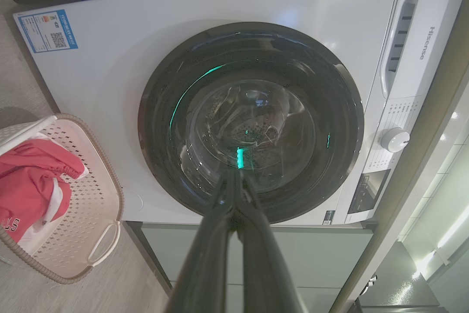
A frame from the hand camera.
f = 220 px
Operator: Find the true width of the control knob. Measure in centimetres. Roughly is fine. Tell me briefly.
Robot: Maybe 6 cm.
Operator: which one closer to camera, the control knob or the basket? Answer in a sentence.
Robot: The nearer one is the control knob.
